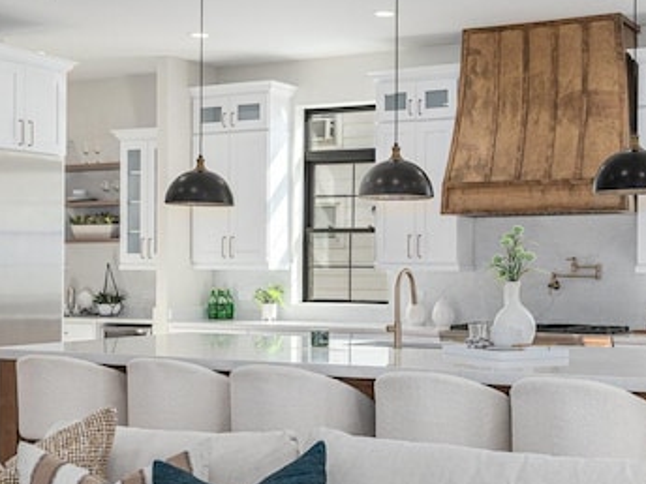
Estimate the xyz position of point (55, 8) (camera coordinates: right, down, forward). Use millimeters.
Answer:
(-1524, -1340, 6427)

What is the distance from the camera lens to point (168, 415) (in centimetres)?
415

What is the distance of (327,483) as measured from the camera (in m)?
2.50

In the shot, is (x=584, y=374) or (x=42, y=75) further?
(x=42, y=75)

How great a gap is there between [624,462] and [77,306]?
661 cm

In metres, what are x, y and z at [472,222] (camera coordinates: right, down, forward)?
(0.98, -0.13, 7.06)

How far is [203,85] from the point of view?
8073 millimetres

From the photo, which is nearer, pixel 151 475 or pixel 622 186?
pixel 151 475

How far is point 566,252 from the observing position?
6803 mm

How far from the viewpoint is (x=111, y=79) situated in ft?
27.9

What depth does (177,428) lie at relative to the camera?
4122 millimetres

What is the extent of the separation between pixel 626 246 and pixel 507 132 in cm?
104

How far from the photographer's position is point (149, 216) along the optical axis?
7960mm

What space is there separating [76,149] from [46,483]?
254 inches

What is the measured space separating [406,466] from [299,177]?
5516mm

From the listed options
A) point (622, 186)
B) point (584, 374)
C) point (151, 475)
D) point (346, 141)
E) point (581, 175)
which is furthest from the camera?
point (346, 141)

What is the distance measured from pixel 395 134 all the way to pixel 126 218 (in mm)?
2266

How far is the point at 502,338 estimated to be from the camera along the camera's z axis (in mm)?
4207

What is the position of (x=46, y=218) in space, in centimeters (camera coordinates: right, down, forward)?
(-169, -14, 688)

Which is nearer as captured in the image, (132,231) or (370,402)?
(370,402)

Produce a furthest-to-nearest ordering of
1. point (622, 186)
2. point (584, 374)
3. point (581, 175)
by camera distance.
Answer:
1. point (581, 175)
2. point (622, 186)
3. point (584, 374)

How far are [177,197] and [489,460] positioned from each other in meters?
3.37

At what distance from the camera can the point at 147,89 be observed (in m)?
8.36
